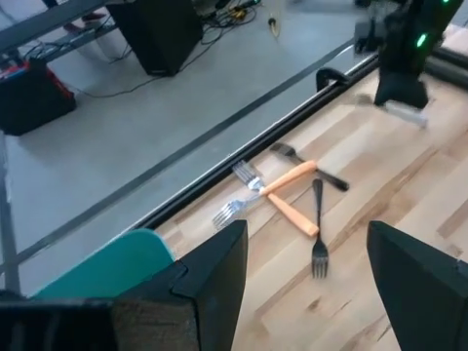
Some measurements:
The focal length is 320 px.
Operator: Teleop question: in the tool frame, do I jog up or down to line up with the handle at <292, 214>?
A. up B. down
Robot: B
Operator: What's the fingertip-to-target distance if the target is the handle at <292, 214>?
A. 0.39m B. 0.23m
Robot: A
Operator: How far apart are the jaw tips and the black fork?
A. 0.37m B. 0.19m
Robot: A
